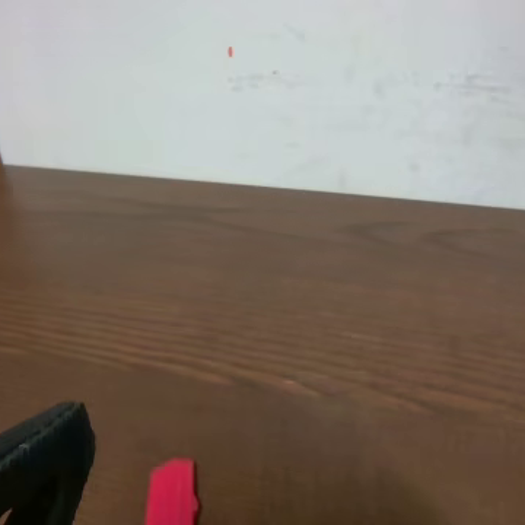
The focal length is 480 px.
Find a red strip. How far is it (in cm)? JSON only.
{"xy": [174, 502], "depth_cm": 24.8}
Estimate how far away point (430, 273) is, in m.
0.462
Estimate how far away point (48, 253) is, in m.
0.479
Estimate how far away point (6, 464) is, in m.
0.070
